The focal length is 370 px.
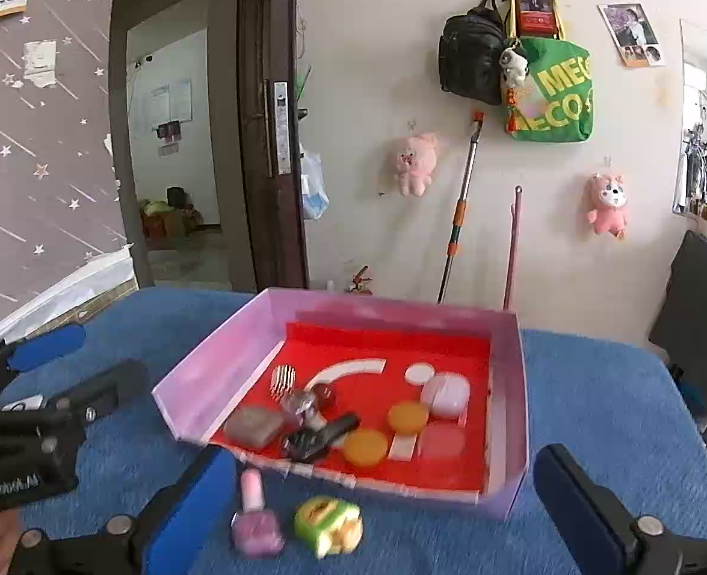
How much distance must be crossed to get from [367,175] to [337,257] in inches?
15.80

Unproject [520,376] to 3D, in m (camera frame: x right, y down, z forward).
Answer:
(0.143, 0.074, 0.286)

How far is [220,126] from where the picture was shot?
1.545 meters

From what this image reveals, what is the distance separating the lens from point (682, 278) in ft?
3.394

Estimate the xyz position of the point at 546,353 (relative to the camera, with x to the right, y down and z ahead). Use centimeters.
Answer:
(24.8, 7.9, 42.2)

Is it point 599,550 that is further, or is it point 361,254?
point 361,254

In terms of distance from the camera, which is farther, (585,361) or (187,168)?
(187,168)

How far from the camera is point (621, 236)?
3.663ft

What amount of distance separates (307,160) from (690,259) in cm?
145.1

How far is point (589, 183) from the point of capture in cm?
115.3

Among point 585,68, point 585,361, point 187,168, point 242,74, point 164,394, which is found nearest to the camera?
point 164,394

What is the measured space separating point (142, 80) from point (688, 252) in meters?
5.584

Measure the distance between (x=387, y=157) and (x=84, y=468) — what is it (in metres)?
1.381

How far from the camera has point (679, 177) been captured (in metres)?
0.990

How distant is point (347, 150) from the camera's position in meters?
1.448

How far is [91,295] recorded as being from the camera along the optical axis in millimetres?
754

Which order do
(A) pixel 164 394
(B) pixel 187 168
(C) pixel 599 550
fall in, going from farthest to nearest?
(B) pixel 187 168 > (A) pixel 164 394 > (C) pixel 599 550

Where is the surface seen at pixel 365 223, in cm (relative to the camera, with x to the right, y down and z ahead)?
(4.8, -26.9, 154.2)

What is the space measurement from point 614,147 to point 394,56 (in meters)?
0.897

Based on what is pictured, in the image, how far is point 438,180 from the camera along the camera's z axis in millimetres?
1357

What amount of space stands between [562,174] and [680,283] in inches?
26.14

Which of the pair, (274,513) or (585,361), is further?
(585,361)

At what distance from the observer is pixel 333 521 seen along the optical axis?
20.8cm
